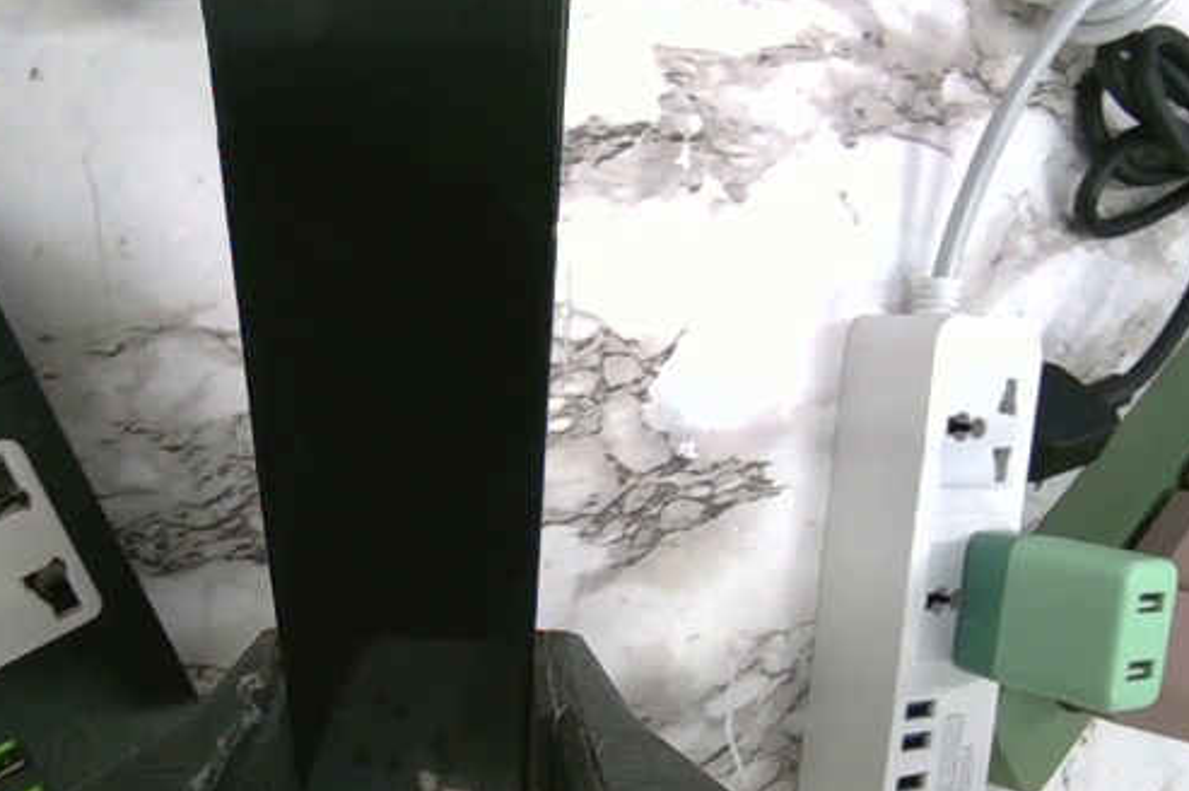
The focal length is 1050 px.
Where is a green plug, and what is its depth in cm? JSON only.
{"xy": [1067, 601], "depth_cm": 27.2}
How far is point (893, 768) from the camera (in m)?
0.296
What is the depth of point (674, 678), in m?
0.290
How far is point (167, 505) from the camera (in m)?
0.213
